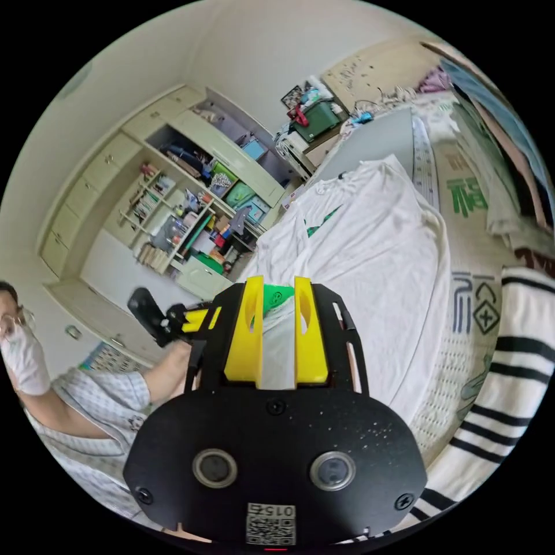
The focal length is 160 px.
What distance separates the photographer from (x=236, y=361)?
0.064 m

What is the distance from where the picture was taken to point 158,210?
210.3 centimetres

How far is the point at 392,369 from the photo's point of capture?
5.54 inches

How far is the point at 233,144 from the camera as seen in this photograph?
2.008 m

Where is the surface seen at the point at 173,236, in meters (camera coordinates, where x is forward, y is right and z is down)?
(2.039, -1.474, -0.619)

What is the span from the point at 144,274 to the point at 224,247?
56.67 inches

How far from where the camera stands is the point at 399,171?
26.3 centimetres

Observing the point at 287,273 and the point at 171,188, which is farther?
the point at 171,188

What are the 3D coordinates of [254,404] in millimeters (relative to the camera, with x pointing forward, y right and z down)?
(44, -7, 41)

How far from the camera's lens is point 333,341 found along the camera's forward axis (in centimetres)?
7.0

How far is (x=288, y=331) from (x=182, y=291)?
272.4cm

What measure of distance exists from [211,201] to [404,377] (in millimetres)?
2506

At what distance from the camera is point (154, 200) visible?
1.987m

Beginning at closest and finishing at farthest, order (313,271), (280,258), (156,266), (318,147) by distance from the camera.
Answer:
(313,271) < (280,258) < (318,147) < (156,266)

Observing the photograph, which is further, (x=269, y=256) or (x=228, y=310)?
(x=269, y=256)

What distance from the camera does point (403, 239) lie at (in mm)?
207

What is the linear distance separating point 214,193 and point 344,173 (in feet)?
7.060

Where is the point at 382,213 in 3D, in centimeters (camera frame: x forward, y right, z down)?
(26.1, 20.6, -12.7)

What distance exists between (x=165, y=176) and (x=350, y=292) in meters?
3.153

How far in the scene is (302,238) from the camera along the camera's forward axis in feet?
1.466

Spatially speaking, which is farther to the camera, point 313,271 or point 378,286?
point 313,271

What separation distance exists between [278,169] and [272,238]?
8.951 ft

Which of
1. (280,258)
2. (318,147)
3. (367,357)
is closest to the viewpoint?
(367,357)
